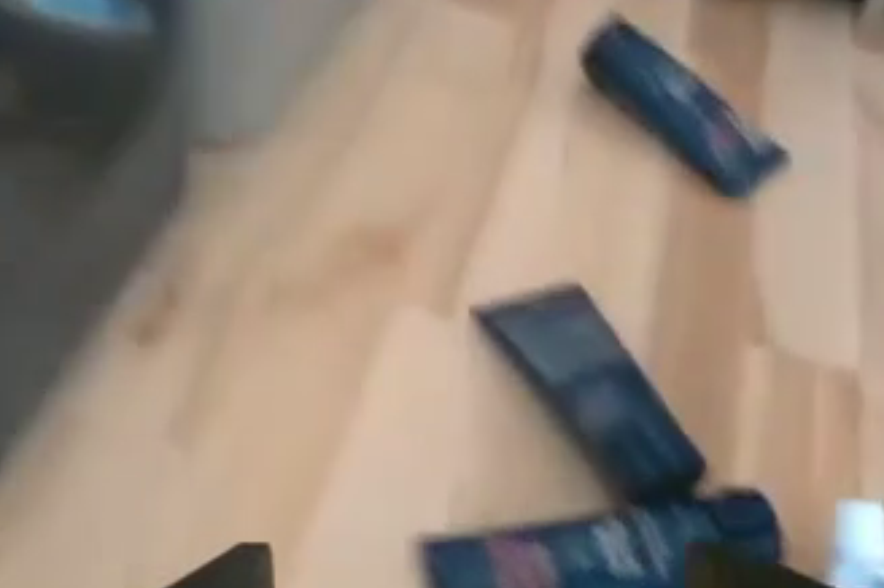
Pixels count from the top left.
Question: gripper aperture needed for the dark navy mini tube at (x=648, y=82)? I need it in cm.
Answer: Approx. 3.2 cm.

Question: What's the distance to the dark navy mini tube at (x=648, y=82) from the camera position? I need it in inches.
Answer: Approx. 15.8 in.

